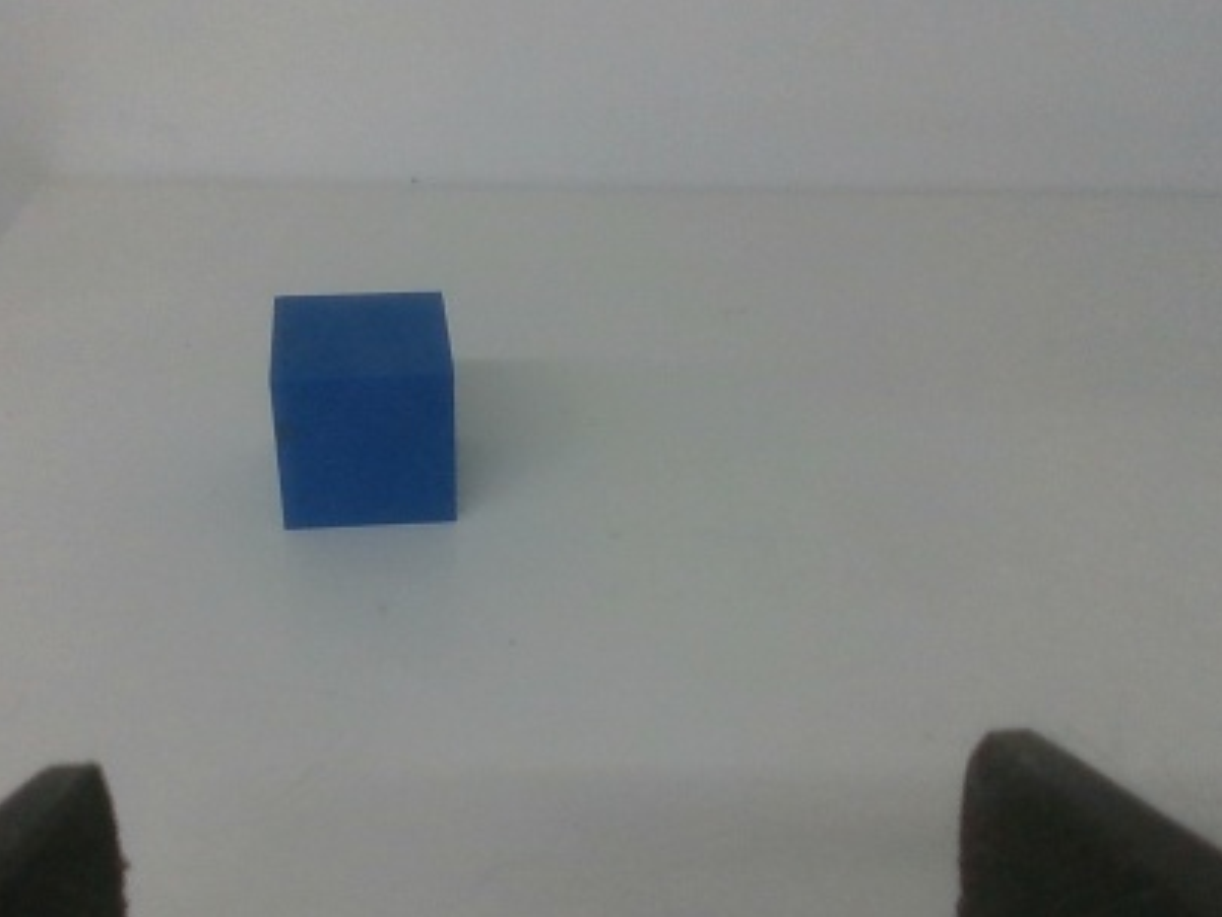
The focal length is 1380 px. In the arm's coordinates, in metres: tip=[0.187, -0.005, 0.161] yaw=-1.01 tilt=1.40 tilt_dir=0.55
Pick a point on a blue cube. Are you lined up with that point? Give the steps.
Blue cube: pixel (364, 357)
Spot straight below the gripper: below the image
Gap right in the image ≈ -0.040 m
Gap up in the image ≈ 0.259 m
Image right, in the arm's axes = (cos(yaw), sin(yaw)) = (cos(-1.01), sin(-1.01)) = (0.532, -0.847)
Image up, in the arm's axes = (-sin(yaw), cos(yaw)) = (0.847, 0.532)
Move = gap right × image right + gap up × image up = -0.040 × (0.532, -0.847) + 0.259 × (0.847, 0.532) = (0.198, 0.172) m
Goal = tip + move = (0.187, -0.005) + (0.198, 0.172) = (0.385, 0.167) m
Length of the move = √(0.198² + 0.172²) = 0.262 m
Lined up (within 0.02 m)? 0.262 ≥ 0.02, so no
